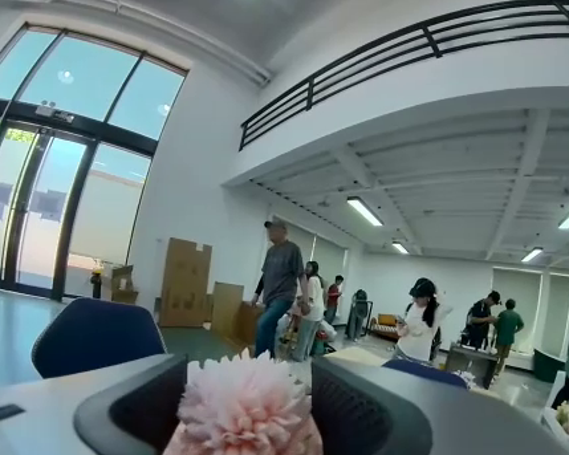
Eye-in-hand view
If I'm looking through this camera, how far away is pixel [427, 263]? -> Estimated at 5.19 m.
Pixel [337, 117] further away than pixel [325, 265]? -> nope
Estimate depth: pixel [192, 321]. -> About 2.56 m.
